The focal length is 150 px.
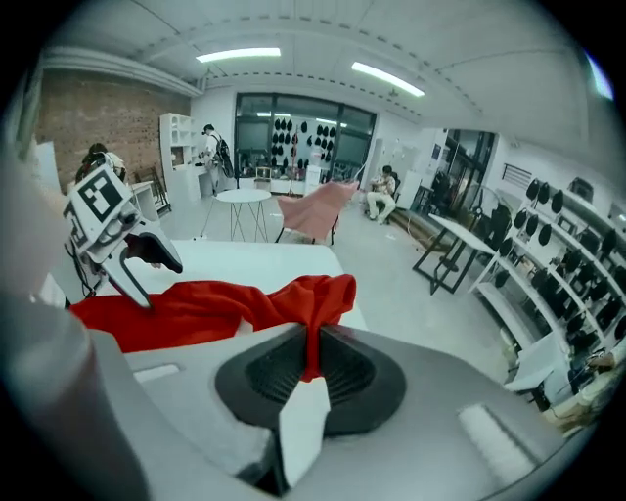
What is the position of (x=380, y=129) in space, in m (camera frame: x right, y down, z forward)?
(1.722, -3.088, 2.928)

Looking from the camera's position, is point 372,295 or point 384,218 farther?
point 384,218

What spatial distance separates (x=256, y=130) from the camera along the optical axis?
3010 millimetres

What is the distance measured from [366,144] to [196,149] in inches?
169.56

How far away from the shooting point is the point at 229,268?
0.32m

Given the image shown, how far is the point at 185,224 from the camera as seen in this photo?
76.96 inches

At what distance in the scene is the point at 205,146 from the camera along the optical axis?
2481 millimetres

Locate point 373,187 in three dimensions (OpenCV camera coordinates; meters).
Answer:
(1.405, -1.474, 3.108)

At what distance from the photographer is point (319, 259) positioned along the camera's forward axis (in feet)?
1.27

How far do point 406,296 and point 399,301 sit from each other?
0.14m

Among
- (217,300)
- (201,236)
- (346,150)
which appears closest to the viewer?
(217,300)

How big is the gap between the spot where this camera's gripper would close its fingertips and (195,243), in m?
0.43

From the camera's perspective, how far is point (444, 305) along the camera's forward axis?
4.342 ft

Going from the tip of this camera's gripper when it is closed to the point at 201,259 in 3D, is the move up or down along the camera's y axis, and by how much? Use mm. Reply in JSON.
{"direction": "up", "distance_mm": 32}

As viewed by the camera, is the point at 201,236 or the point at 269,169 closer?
the point at 201,236

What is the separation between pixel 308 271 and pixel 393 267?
1.84 meters

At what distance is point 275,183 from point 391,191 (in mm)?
2770

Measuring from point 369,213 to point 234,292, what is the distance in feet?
11.87

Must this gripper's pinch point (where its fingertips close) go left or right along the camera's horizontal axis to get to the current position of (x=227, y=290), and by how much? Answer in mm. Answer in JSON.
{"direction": "left", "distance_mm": 130}

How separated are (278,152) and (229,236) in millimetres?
2866

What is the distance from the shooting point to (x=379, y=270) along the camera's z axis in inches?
67.78

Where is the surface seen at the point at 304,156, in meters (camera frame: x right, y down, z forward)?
(-0.195, -2.538, 3.538)

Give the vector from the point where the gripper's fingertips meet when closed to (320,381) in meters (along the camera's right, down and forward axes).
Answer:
(0.018, 0.125, 0.058)

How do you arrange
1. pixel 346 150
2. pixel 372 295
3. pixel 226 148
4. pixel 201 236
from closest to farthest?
pixel 372 295 < pixel 201 236 < pixel 226 148 < pixel 346 150

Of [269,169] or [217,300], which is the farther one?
[269,169]

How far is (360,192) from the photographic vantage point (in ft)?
11.70

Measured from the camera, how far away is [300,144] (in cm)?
335.7
